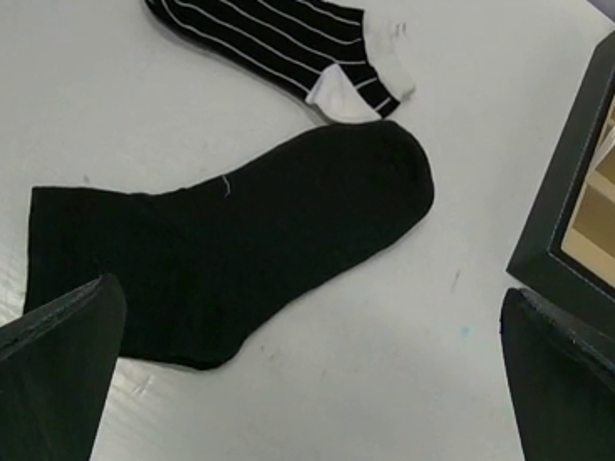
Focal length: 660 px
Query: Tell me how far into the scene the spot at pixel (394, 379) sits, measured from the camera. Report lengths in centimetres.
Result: 38.6 cm
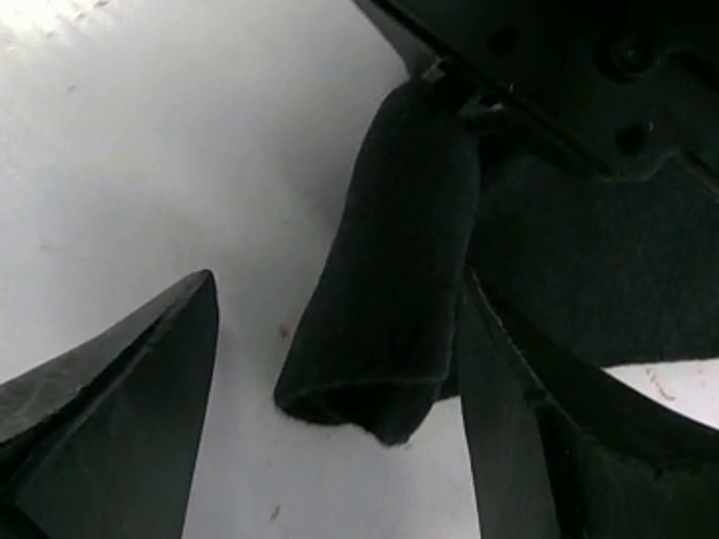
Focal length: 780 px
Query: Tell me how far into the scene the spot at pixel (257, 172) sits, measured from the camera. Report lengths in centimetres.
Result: 18.1 cm
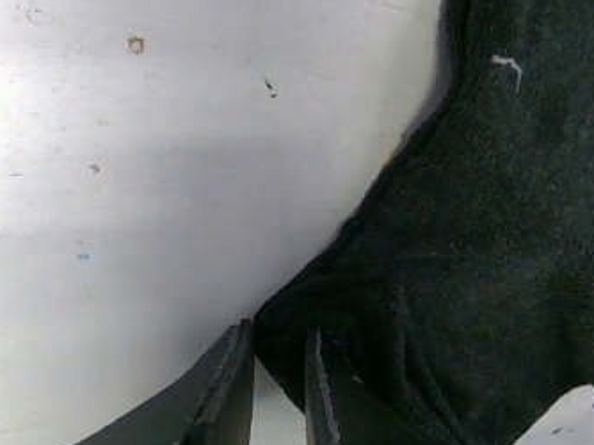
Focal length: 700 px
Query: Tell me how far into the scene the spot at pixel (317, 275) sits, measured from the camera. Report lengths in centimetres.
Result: 15.0 cm
